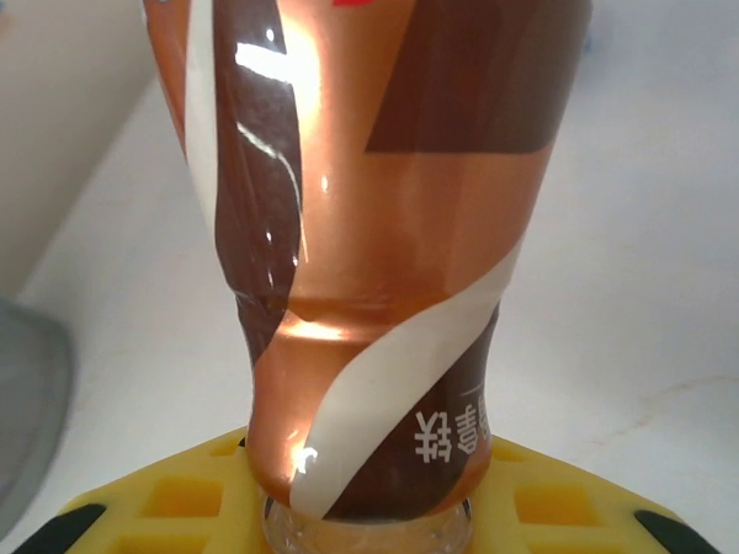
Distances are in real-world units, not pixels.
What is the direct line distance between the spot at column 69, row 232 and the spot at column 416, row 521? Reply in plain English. 21.4 in
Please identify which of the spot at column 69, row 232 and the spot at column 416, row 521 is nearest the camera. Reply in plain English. I'd say the spot at column 416, row 521.
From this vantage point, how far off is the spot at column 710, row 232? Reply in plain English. Somewhere near 8.3 in.
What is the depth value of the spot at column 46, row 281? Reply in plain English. 18.8 in, roughly.
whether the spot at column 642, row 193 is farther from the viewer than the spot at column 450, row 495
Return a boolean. true
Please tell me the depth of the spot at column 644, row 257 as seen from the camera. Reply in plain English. I'd say 8.6 in.
